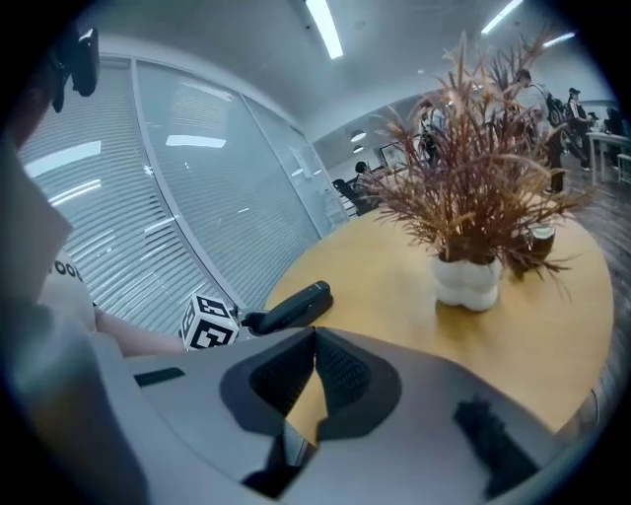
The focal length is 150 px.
* **distance from pixel <436, 303> to pixel <287, 274> (inches):** 22
* **pixel <436, 303>-pixel <352, 236> closer to camera:** pixel <436, 303>
* **estimated depth of pixel <194, 183> (inches):** 20
